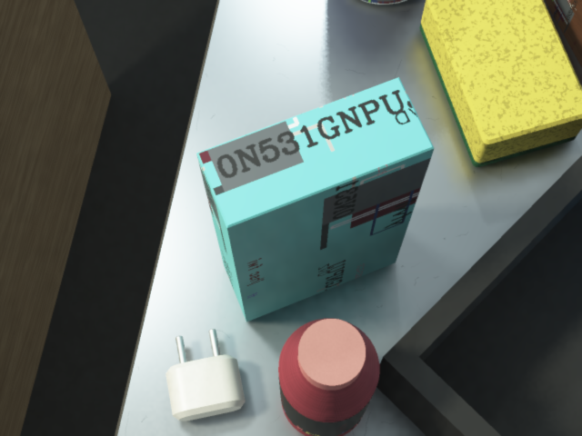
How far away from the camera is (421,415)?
1.689 ft

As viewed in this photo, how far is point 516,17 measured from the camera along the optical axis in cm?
58.9

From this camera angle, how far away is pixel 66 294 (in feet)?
4.744

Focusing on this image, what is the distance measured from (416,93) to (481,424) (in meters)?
0.229

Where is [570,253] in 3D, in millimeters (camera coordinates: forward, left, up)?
(576, -165, -21)

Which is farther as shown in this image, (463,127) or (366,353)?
(463,127)

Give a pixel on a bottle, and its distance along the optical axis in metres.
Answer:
(327, 377), 0.429 metres

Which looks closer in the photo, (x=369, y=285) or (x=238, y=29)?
(x=369, y=285)

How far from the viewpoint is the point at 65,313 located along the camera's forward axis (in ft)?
4.713

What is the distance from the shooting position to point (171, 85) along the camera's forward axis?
5.113 feet

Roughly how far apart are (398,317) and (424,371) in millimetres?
87

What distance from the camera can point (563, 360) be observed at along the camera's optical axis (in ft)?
1.822

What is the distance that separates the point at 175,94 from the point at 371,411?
107.3 cm

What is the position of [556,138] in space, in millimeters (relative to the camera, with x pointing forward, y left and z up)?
(589, -160, 48)

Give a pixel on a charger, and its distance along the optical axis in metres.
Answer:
(204, 383), 0.532 metres

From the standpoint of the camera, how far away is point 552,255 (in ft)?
1.889

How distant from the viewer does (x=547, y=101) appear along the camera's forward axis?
0.570 m

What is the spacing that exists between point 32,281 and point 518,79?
0.900 metres

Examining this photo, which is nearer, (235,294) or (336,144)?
(336,144)
